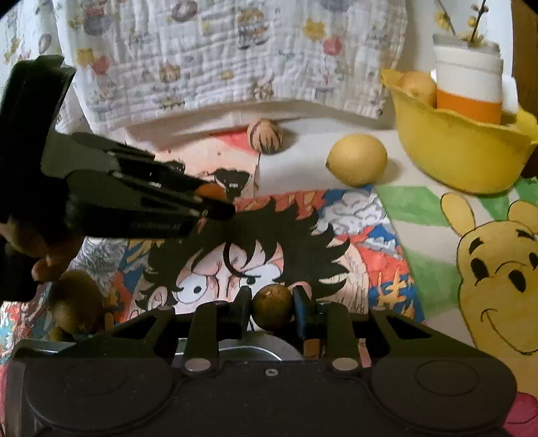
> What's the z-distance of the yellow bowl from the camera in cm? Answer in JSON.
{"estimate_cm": 17.0}
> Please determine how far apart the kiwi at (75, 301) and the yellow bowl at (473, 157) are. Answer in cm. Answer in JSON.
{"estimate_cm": 37.7}
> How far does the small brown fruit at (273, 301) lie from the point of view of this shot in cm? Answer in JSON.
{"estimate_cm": 12.9}
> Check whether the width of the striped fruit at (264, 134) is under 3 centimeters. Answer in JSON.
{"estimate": false}
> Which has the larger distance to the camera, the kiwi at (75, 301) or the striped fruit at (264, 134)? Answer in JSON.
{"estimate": "striped fruit"}
